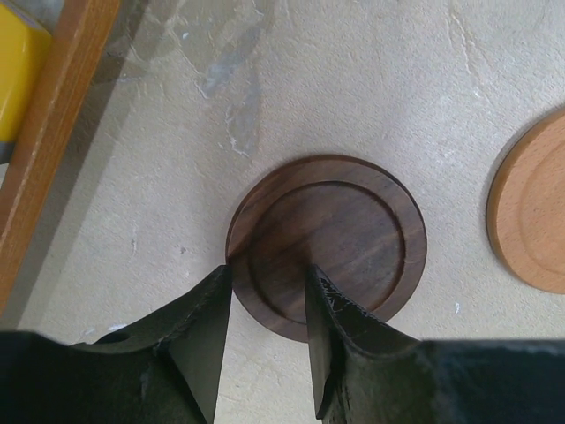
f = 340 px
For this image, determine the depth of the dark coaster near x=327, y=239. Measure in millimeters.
150
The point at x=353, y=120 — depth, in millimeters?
142
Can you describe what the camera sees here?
A dark brown round disc with a raised rim lies on a worn, pale grey surface, with part of a lighter brown disc at the right edge. A brown strip that looks like wood runs along the left, with part of a yellow object behind it. Two black gripper fingers reach in from the bottom.
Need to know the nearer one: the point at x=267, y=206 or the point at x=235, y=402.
point at x=267, y=206
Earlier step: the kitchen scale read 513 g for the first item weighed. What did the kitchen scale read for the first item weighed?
The scale read 513 g.
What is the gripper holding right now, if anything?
The gripper isn't holding anything.
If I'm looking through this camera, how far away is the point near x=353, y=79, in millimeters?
138
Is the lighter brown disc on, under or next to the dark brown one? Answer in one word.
Next
